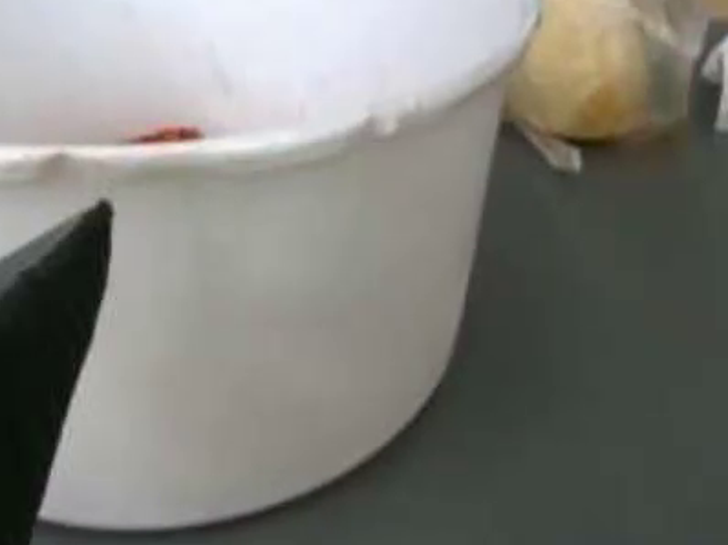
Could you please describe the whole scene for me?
A large white tub-like bowl stands on a dark grey surface, with a bit of something reddish-orange visible inside it. A black, pointed gripper finger comes in from the left, and a yellowish item in clear plastic sits in the background at the upper right. The picture is rather blurry.

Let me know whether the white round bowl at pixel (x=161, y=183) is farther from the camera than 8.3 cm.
Yep.

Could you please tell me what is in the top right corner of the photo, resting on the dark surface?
A pale yellow item in clear plastic

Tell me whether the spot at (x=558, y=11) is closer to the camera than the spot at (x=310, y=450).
Nope.

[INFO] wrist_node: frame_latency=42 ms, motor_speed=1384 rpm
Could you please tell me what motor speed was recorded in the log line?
The recorded motor speed was 1384 rpm.

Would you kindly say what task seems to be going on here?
The gripper seems to be working close to a white container, perhaps to handle it or something inside it, though one still photo can't confirm which.

